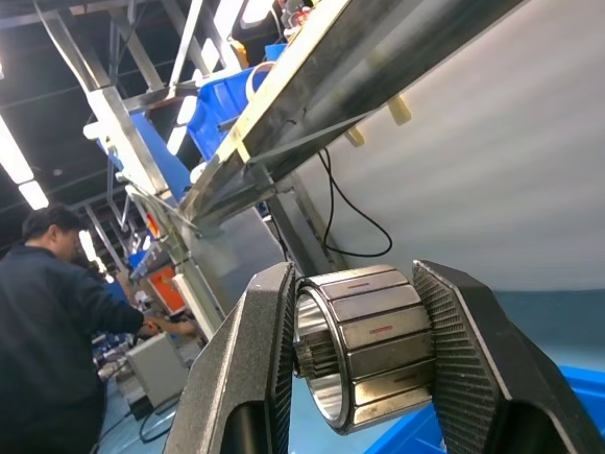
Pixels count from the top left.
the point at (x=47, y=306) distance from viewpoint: 1.234 m.
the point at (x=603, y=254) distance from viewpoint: 0.535 m.
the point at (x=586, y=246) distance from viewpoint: 0.549 m.
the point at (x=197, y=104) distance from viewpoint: 0.664 m.
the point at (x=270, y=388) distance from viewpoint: 0.062 m.
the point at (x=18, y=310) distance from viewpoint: 1.188 m.
